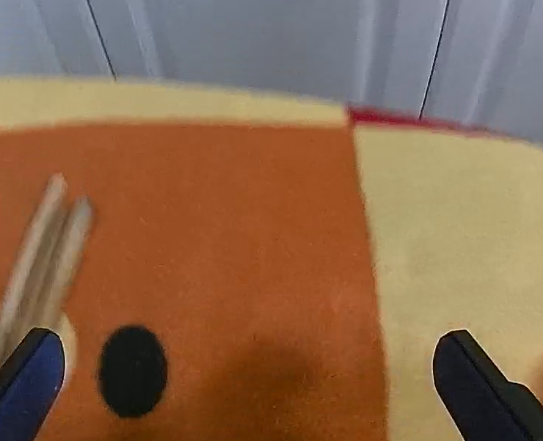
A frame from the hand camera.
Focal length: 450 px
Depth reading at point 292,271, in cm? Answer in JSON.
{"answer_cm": 17.4}
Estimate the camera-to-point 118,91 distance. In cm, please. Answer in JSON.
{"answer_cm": 23.5}
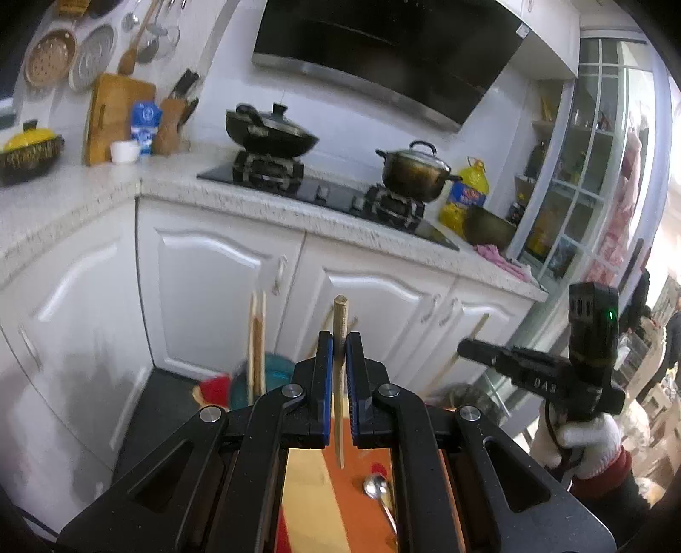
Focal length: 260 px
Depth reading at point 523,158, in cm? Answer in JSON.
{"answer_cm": 102.2}
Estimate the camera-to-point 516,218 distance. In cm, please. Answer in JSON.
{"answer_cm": 109.8}
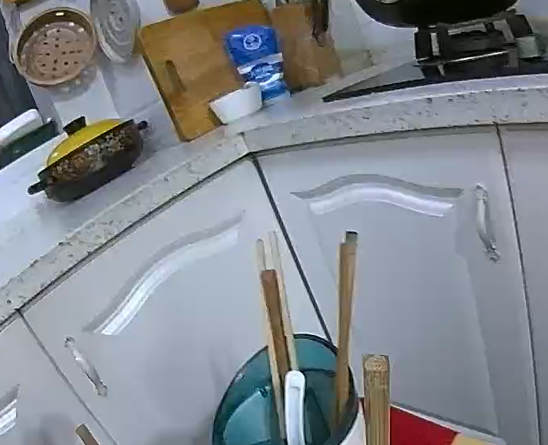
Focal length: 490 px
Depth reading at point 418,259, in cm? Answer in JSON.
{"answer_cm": 71.0}
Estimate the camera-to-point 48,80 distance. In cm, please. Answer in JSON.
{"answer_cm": 110.6}
